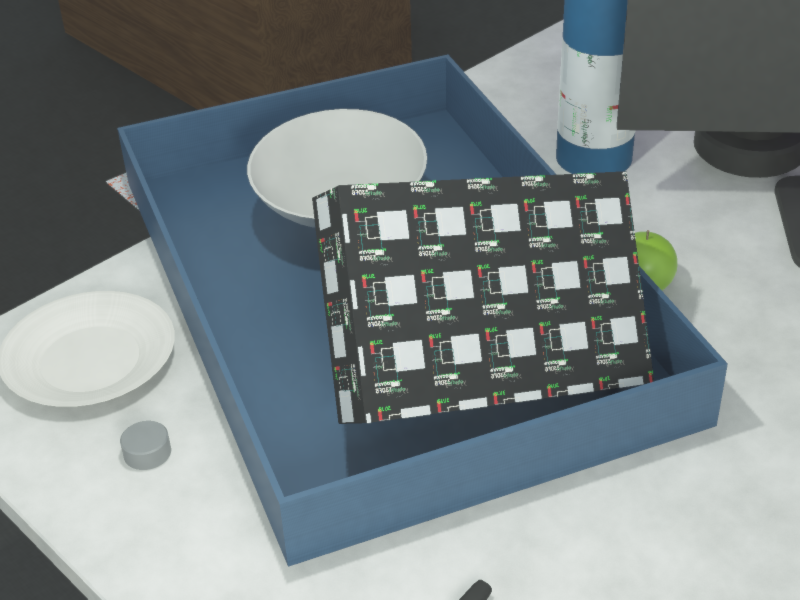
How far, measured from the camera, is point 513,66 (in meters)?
1.642

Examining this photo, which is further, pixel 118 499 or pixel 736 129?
pixel 736 129

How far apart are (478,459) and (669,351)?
0.241 meters

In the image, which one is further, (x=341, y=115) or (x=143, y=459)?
(x=341, y=115)

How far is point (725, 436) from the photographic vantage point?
111.8 cm

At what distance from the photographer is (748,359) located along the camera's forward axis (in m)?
1.195

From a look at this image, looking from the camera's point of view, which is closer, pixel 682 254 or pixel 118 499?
pixel 118 499

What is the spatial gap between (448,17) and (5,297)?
1.365 metres

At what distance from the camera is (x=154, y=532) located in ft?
3.455

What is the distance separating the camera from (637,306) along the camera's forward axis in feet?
3.663

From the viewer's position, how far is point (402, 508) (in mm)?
1030

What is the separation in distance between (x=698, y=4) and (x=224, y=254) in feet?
1.775

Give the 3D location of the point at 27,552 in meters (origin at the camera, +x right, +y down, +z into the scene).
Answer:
(-0.549, 0.372, 1.868)

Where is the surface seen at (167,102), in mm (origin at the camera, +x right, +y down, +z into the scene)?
(-526, -447, 2869)

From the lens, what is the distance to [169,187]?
144.2cm

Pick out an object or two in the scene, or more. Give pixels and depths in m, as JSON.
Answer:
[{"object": "box", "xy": [479, 292], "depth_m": 1.049}, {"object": "cylinder", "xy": [145, 445], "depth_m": 1.101}]

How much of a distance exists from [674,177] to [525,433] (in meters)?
0.515

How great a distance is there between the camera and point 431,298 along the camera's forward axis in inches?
40.50
